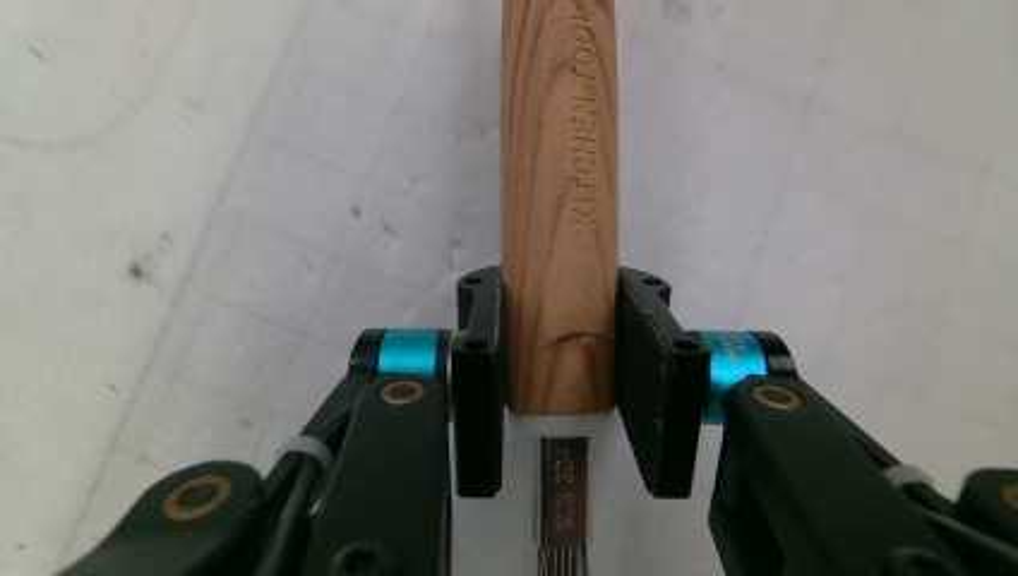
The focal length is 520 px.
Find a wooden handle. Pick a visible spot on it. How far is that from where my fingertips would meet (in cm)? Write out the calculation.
Where the fingertips would meet: pixel (553, 322), depth ≈ 11.4 cm
Wooden handle: pixel (560, 116), depth ≈ 8.1 cm
Forward = object depth - fingertip depth = 8.1 - 11.4 = -3.3 cm
Right of the fingertips ≈ -0.2 cm
Down from the fingertips ≈ -3.4 cm
Distance = sqrt(forward^2 + right^2 + down^2) = sqrt((-3.3)^2 + (-0.2)^2 + (-3.4)^2) = 4.7 cm
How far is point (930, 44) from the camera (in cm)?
13.2
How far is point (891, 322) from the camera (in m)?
0.127
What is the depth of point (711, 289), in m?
0.125
